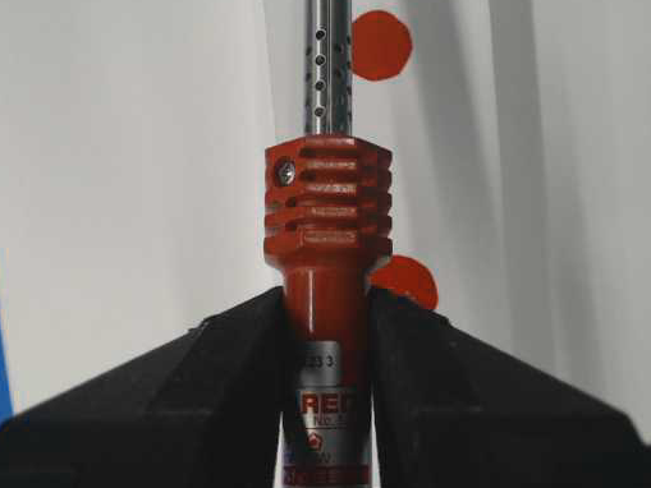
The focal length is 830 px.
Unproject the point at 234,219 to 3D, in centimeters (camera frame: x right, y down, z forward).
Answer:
(-2.5, -0.7, 22.9)

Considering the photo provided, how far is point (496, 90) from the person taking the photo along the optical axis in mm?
219

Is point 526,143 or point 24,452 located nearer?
point 24,452

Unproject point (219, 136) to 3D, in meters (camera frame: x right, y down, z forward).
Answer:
(-0.029, -0.029, 0.228)

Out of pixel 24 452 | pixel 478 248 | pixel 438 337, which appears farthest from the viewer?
pixel 478 248

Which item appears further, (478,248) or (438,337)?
(478,248)

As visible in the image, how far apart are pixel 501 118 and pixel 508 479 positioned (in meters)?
0.161

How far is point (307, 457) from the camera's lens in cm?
14.0

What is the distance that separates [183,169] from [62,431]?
0.157 meters

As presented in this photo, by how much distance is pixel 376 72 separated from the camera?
213mm

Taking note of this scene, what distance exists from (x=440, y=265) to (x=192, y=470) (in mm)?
148

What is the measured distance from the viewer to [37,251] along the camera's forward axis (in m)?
0.236

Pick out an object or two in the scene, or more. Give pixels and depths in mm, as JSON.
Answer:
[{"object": "soldering iron", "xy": [326, 206], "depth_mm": 147}]

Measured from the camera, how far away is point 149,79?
9.06 inches

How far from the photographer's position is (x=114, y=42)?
0.231 meters

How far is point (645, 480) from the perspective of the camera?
7.1 centimetres

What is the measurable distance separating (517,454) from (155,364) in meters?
0.047

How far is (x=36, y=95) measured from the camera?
23.4 cm
